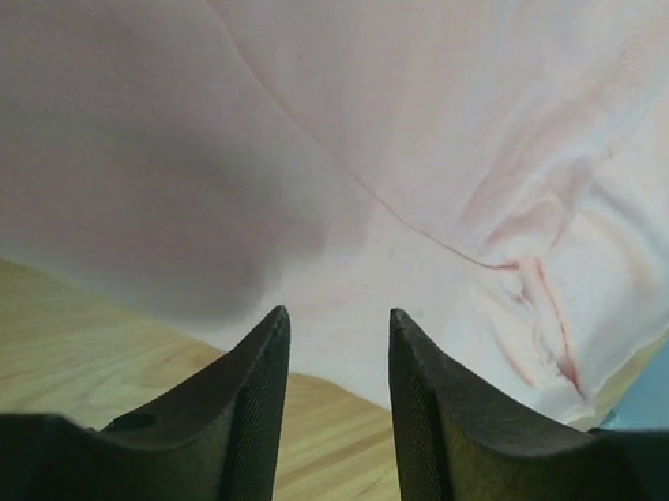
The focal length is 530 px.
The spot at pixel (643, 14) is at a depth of 19 centimeters.
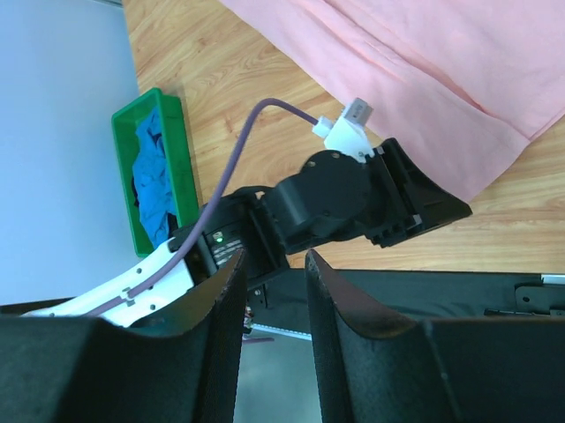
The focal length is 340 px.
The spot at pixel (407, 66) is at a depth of 42 centimeters.
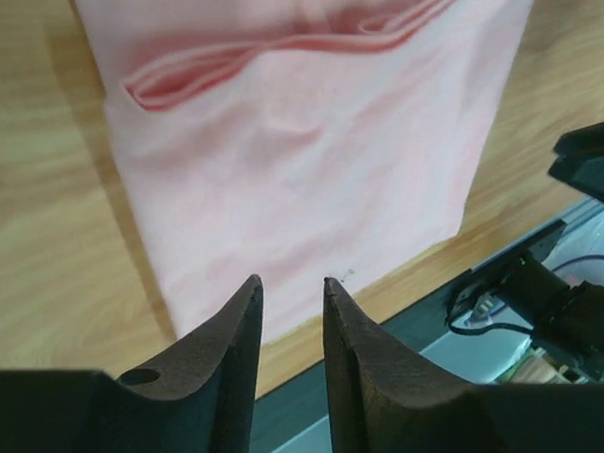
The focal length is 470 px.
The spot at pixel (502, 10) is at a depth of 23 centimeters.
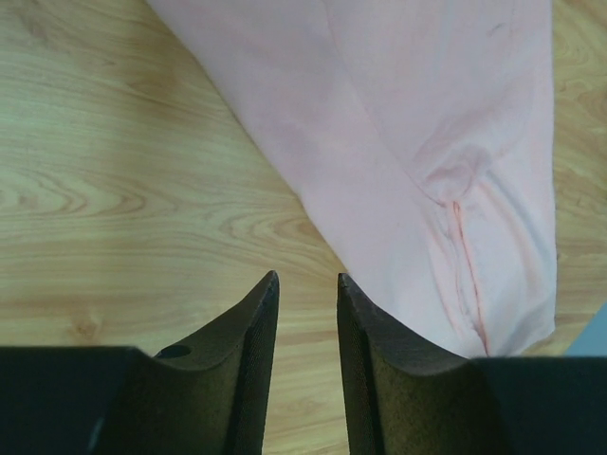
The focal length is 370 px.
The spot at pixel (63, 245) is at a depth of 20 centimeters.
